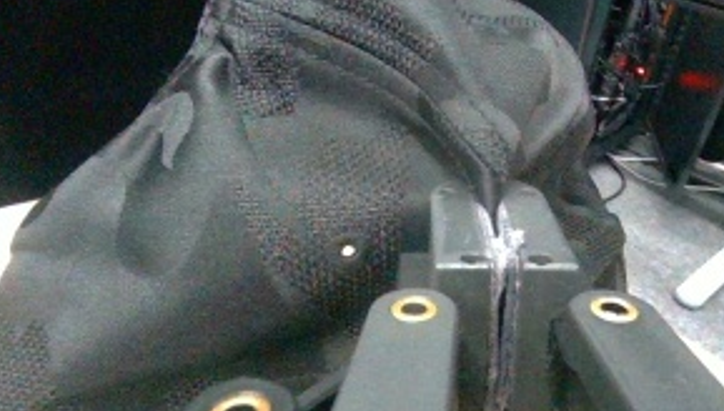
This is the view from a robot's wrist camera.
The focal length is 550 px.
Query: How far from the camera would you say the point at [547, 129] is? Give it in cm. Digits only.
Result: 14
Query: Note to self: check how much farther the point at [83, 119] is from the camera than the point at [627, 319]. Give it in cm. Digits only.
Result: 121
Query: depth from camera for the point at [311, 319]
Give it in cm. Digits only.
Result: 12
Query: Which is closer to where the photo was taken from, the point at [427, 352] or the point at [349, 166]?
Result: point at [427, 352]
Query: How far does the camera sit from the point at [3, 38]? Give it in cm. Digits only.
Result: 111
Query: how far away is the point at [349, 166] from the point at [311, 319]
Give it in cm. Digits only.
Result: 3
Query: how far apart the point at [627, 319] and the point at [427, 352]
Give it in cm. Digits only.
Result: 3
